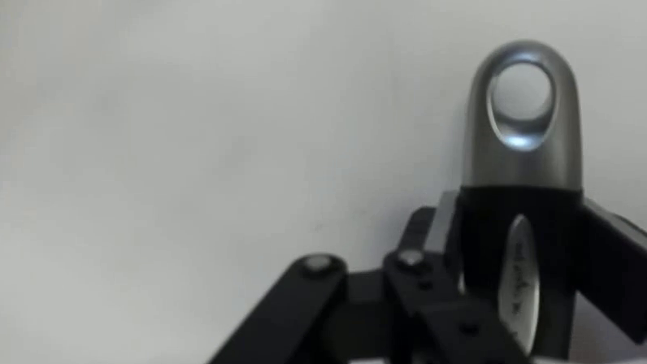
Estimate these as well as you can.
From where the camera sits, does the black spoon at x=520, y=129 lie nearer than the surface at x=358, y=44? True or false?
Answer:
True.
